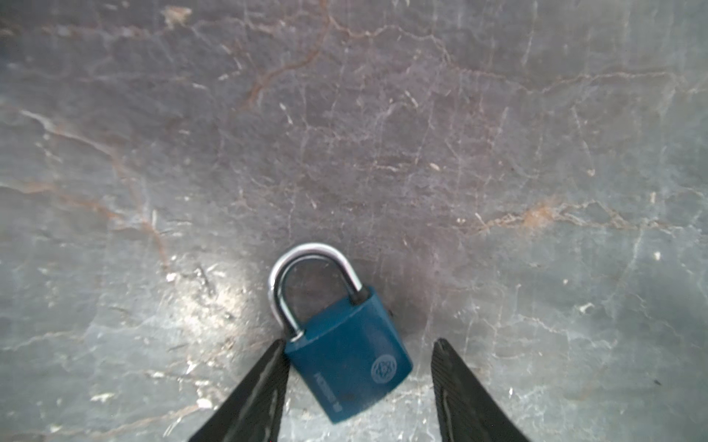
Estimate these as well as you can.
[request] Based on the image, should the gripper go right or left to line up with the silver shackle?
[A] left
[B] right
[reply] [A] left
[request] With the blue metal padlock as the fixed target, is the silver shackle moved down or up in the image?
[A] down
[B] up
[reply] [A] down
